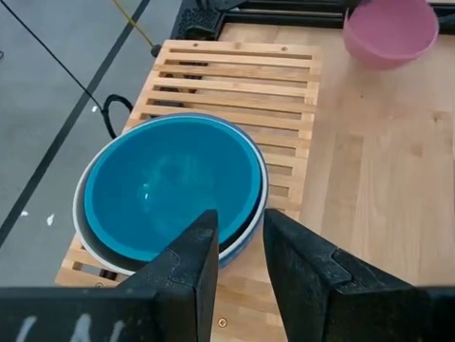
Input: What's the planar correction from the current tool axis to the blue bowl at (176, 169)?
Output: left 2.0 in, down 1.9 in
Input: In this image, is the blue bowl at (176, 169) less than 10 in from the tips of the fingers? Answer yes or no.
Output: yes
